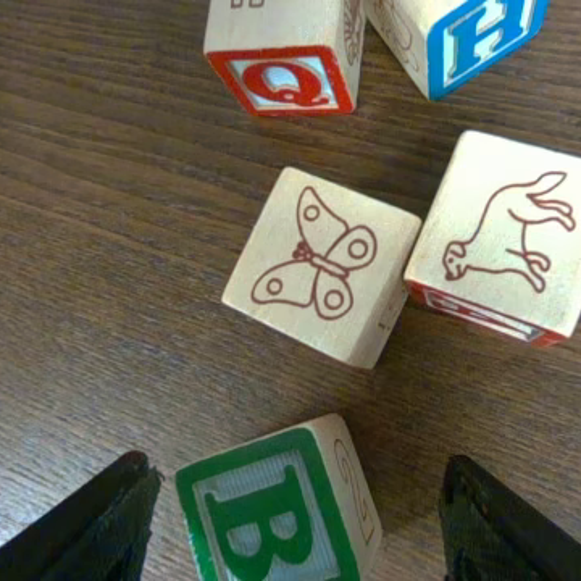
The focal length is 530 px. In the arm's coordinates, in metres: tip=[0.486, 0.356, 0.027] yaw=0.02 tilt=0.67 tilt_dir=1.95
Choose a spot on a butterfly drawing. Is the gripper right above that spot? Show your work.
Butterfly drawing: pixel (336, 249)
Where the gripper would land: (292, 481)
Offset right in the picture ≈ 0.009 m
Offset up in the picture ≈ 0.042 m
Picture right, in the arm's axes = (cos(yaw), sin(yaw)) = (cos(0.02), sin(0.02)) = (1.000, 0.020)
Picture up, in the arm's axes = (-sin(yaw), cos(yaw)) = (-0.020, 1.000)
Move = offset right * picture right + offset up * picture up = 0.009 * (1.000, 0.020) + 0.042 * (-0.020, 1.000) = (0.008, 0.042) m
Goal = tip + move = (0.486, 0.356) + (0.008, 0.042) = (0.494, 0.398) m
Length of the move = sqrt(0.008^2 + 0.042^2) = 0.043 m
Lined up (within 0.02 m)? 0.043 >= 0.02, so no
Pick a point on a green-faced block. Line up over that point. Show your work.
Green-faced block: pixel (283, 518)
Where the gripper would land: (292, 481)
Offset right in the picture ≈ -0.001 m
Offset up in the picture ≈ -0.006 m
Picture right, in the arm's axes = (cos(yaw), sin(yaw)) = (cos(0.02), sin(0.02)) = (1.000, 0.020)
Picture up, in the arm's axes = (-sin(yaw), cos(yaw)) = (-0.020, 1.000)
Move = offset right * picture right + offset up * picture up = -0.001 * (1.000, 0.020) + (-0.006) * (-0.020, 1.000) = (-0.001, -0.006) m
Goal = tip + move = (0.486, 0.356) + (-0.001, -0.006) = (0.485, 0.350) m
Length of the move = sqrt((-0.001)^2 + (-0.006)^2) = 0.006 m
Lined up already (within 0.02 m)? 0.006 < 0.02, so yes
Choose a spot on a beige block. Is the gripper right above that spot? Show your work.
Beige block: pixel (283, 42)
Where the gripper would land: (292, 481)
Offset right in the picture ≈ -0.002 m
Offset up in the picture ≈ 0.088 m
Picture right, in the arm's axes = (cos(yaw), sin(yaw)) = (cos(0.02), sin(0.02)) = (1.000, 0.020)
Picture up, in the arm's axes = (-sin(yaw), cos(yaw)) = (-0.020, 1.000)
Move = offset right * picture right + offset up * picture up = -0.002 * (1.000, 0.020) + 0.088 * (-0.020, 1.000) = (-0.004, 0.088) m
Goal = tip + move = (0.486, 0.356) + (-0.004, 0.088) = (0.482, 0.444) m
Length of the move = sqrt((-0.004)^2 + 0.088^2) = 0.088 m
Lined up (within 0.02 m)? 0.088 >= 0.02, so no
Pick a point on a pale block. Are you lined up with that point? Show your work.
Pale block: pixel (518, 225)
Where the gripper would land: (292, 481)
Offset right in the picture ≈ 0.041 m
Offset up in the picture ≈ 0.045 m
Picture right, in the arm's axes = (cos(yaw), sin(yaw)) = (cos(0.02), sin(0.02)) = (1.000, 0.020)
Picture up, in the arm's axes = (-sin(yaw), cos(yaw)) = (-0.020, 1.000)
Move = offset right * picture right + offset up * picture up = 0.041 * (1.000, 0.020) + 0.045 * (-0.020, 1.000) = (0.040, 0.046) m
Goal = tip + move = (0.486, 0.356) + (0.040, 0.046) = (0.526, 0.402) m
Length of the move = sqrt(0.040^2 + 0.046^2) = 0.061 m
Lined up (within 0.02 m)? 0.061 >= 0.02, so no
